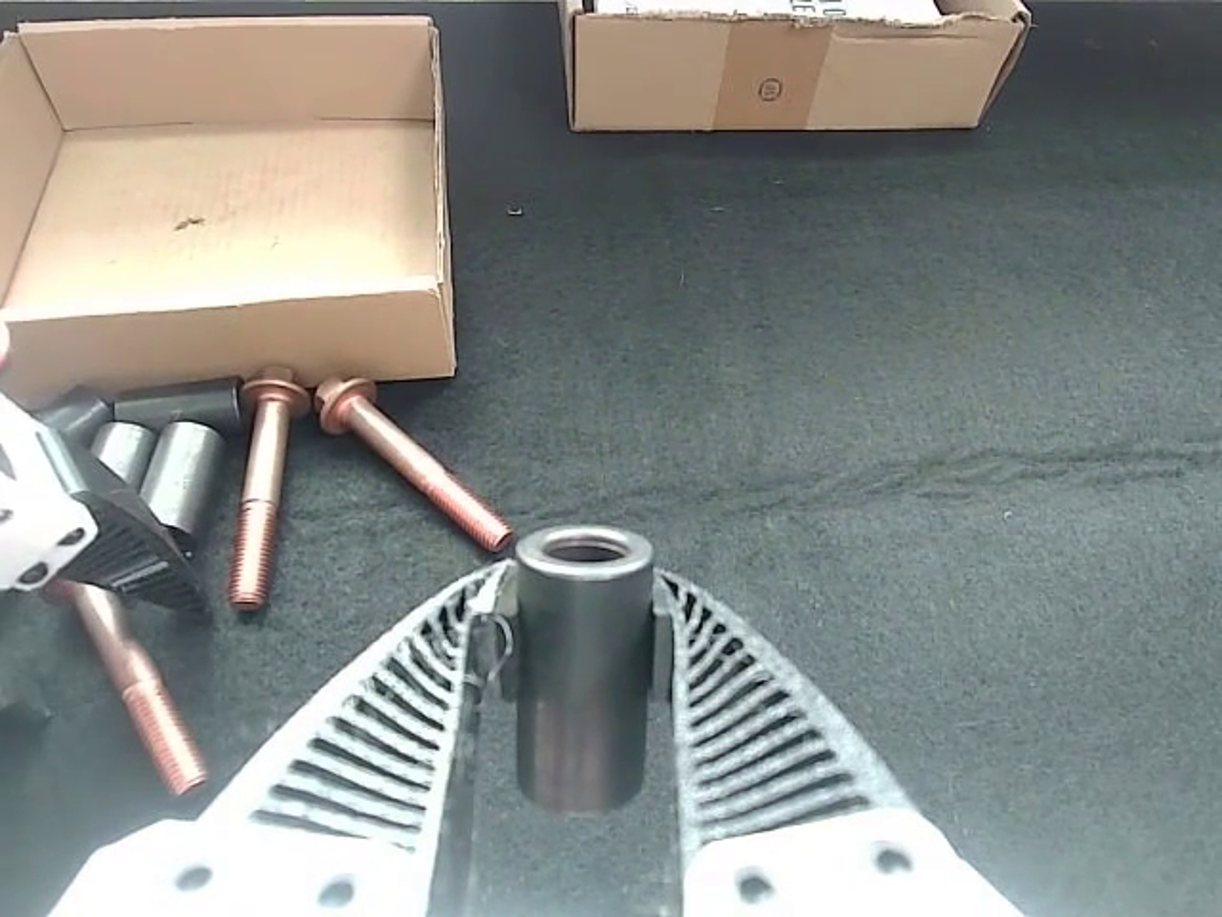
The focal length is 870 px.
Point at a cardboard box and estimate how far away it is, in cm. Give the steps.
Location: (646, 71)
Opposite edges: (566, 65), (1012, 65)
Span in pixels = 1012 - 566 = 446 px
Actual span ≈ 19.1 cm
Distance = focal length × actual span / span in pixels = 870 × 19.1 / 446 = 37.3 cm
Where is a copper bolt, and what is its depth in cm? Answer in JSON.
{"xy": [340, 400], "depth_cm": 27.7}
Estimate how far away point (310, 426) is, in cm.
28.9
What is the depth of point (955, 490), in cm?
27.8
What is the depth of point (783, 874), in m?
0.075
